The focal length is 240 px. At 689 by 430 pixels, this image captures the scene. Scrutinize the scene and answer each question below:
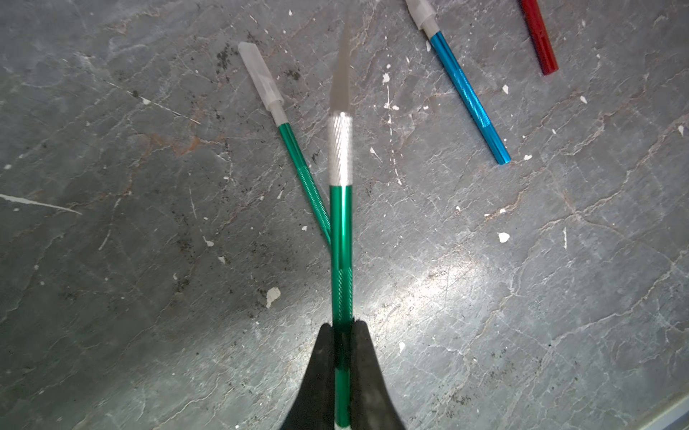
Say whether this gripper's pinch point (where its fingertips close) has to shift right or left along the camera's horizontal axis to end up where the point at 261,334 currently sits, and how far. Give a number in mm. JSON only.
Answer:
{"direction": "left", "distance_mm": 53}

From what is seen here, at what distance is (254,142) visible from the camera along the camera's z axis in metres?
0.158

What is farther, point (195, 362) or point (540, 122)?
point (540, 122)

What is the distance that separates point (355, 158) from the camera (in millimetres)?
162

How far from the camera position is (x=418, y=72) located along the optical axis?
167mm

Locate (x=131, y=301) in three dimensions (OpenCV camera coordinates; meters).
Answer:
(-0.132, 0.056, 0.149)

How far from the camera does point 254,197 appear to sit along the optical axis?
15.6 centimetres

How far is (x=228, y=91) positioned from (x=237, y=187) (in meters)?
0.059

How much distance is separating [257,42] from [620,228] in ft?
0.922

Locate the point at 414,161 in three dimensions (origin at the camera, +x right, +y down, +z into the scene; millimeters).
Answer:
(48, -28, 164)

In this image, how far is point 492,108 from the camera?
0.169 meters

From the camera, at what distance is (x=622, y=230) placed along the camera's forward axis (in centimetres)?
17.3

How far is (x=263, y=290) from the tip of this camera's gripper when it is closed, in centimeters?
7.9

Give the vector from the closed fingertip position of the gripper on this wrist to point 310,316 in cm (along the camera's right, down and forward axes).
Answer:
(-2.2, 1.7, 6.1)

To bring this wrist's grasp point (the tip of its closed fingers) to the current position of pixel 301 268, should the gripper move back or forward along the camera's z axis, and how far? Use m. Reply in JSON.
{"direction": "forward", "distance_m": 0.062}

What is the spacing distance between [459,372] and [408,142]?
0.149 meters

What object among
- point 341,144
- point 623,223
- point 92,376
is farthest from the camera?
point 623,223

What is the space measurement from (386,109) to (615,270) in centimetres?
19.5

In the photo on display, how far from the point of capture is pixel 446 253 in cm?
16.4

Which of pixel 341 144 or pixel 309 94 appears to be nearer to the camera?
pixel 341 144

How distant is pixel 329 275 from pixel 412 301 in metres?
0.058

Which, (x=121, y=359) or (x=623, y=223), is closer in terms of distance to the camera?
(x=121, y=359)

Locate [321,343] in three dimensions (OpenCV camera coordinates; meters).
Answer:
(-0.008, 0.043, 0.081)

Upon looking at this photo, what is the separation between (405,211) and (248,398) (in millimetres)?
151

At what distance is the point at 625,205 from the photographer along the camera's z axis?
174 mm

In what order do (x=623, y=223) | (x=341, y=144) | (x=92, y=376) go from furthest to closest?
(x=623, y=223), (x=92, y=376), (x=341, y=144)

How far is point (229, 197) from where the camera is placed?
0.510 feet
